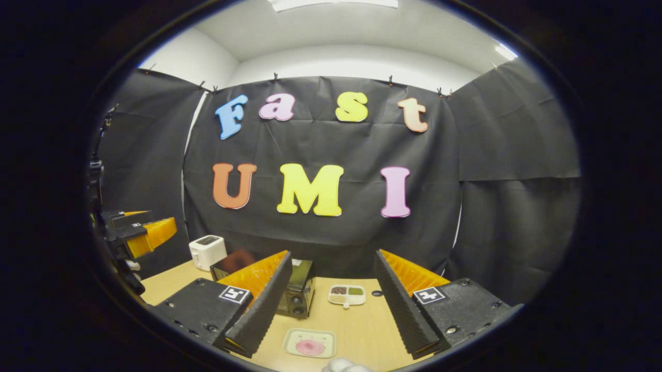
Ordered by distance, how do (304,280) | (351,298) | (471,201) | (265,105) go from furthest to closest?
(265,105)
(471,201)
(351,298)
(304,280)

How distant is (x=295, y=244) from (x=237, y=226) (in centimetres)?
34.5

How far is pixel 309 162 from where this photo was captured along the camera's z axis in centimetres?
88.0

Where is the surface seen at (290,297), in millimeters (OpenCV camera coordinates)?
(-127, 363, 380)

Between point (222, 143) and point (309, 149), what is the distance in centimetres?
54.2

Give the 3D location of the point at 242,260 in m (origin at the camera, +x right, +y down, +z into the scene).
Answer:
(-0.347, 0.308, 0.514)

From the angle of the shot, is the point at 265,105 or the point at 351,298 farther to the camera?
the point at 265,105

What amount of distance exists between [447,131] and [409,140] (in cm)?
33.2

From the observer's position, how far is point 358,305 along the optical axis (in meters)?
0.508

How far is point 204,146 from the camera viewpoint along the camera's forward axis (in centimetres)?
73.9

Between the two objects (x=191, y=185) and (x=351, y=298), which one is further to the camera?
(x=191, y=185)

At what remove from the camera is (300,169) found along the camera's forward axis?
2.845 ft

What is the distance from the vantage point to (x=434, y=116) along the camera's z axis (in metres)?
0.888

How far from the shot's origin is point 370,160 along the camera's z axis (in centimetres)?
86.3

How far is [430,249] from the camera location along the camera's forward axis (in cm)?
76.8

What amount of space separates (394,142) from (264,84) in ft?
3.457

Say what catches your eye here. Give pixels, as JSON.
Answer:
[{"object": "pale tray", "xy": [290, 342]}, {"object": "food", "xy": [311, 347]}]

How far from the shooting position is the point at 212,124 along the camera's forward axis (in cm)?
78.4
